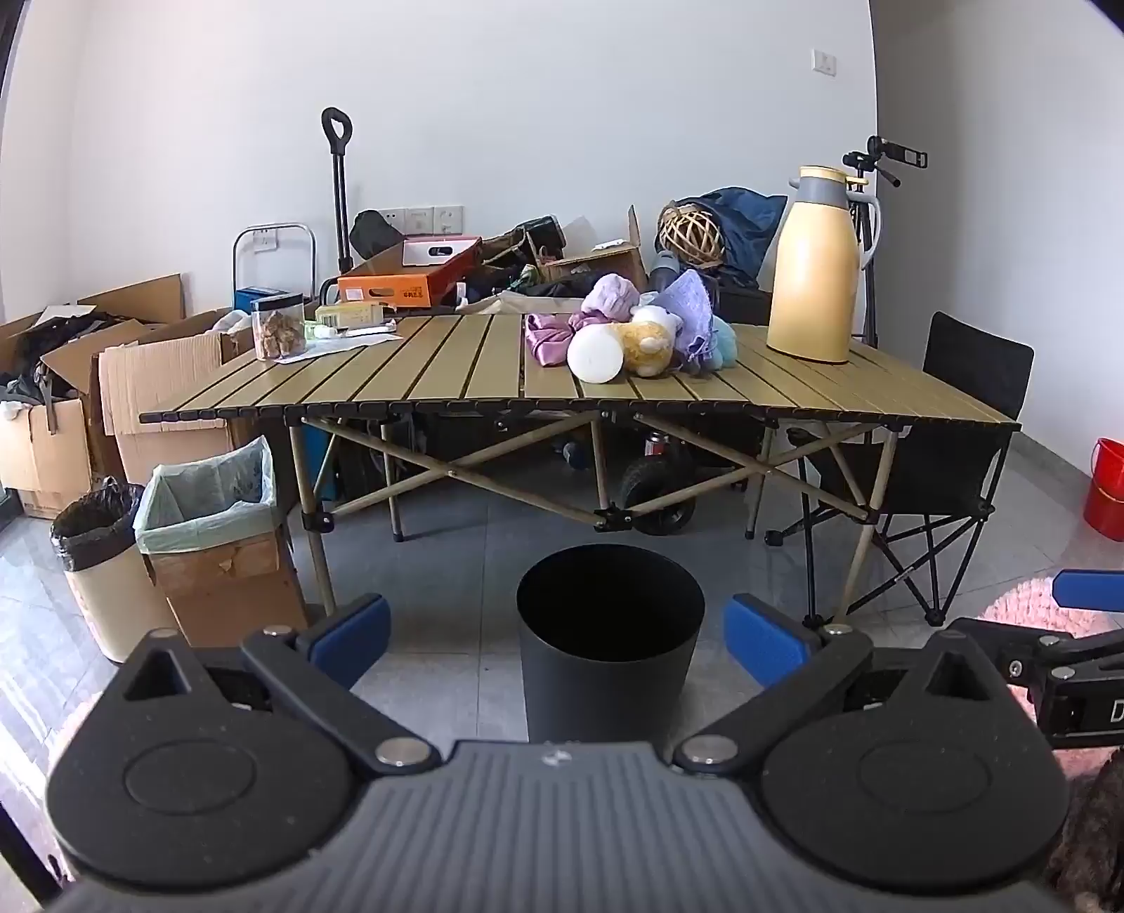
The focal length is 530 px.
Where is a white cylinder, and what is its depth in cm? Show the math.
Position in the image: (596, 355)
Edge pixels: (595, 324), (595, 383)
Span in the image = 383 − 324 = 59 px
True span ≈ 6.4 cm
Depth = focal length × true span ÷ span in the image = 530 × 6.4 ÷ 59 = 57.5 cm
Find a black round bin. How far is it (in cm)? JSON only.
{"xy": [610, 640], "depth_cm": 72.8}
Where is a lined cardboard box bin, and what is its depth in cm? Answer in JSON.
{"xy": [211, 520], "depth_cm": 57.2}
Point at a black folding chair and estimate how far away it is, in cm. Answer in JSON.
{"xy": [949, 457], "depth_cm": 81.8}
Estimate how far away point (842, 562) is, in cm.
108.2
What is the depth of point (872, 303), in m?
1.347
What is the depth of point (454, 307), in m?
1.106
